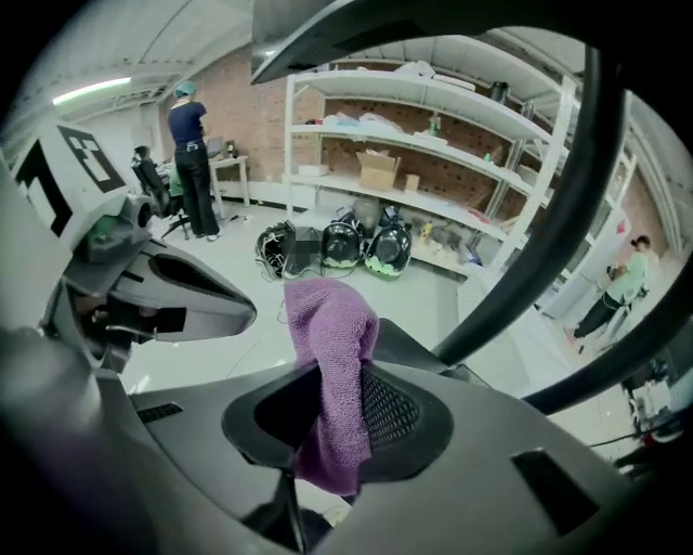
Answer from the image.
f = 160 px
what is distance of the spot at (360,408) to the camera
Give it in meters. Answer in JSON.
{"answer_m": 0.09}
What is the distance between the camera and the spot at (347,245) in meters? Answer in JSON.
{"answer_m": 1.14}
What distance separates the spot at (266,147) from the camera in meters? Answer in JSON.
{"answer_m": 1.75}
